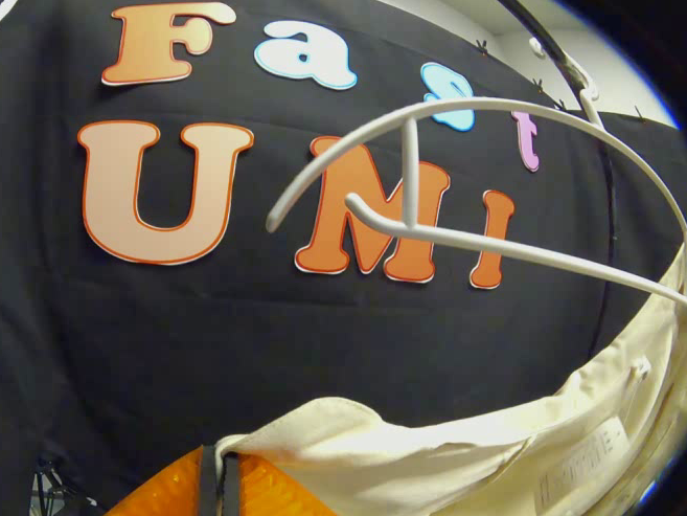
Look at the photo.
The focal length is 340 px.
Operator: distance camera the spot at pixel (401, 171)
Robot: 70.8 centimeters
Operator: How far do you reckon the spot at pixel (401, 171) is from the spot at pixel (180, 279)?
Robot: 52.9 centimeters
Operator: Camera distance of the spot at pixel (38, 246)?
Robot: 46.2 centimeters
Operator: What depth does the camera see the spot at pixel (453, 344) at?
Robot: 83.9 centimeters
